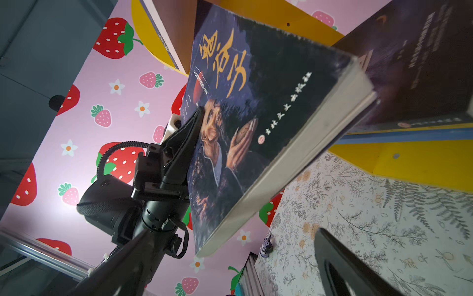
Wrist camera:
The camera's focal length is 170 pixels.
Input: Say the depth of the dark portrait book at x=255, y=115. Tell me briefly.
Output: Roughly 9.9 cm from the viewpoint.
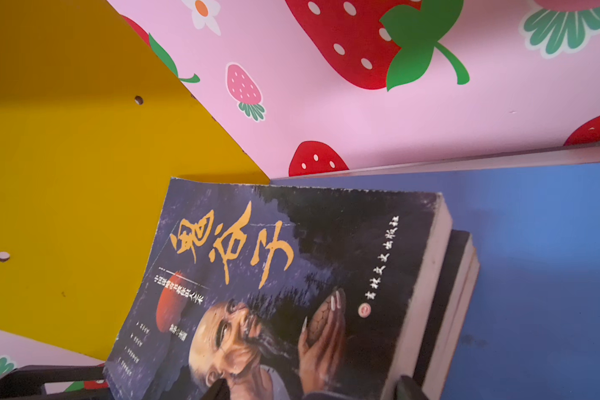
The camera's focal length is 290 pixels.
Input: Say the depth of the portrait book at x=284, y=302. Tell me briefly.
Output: Roughly 12.0 cm from the viewpoint.
